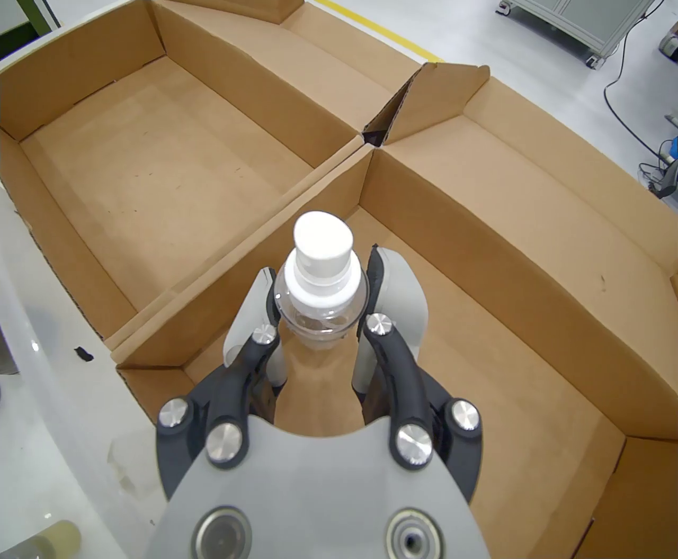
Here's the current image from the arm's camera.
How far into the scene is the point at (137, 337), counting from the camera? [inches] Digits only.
5
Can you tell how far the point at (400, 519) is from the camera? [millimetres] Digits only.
45
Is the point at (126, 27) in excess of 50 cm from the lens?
no
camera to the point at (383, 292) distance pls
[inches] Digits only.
4
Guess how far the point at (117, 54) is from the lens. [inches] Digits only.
11
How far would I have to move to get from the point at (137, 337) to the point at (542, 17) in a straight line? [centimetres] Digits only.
273
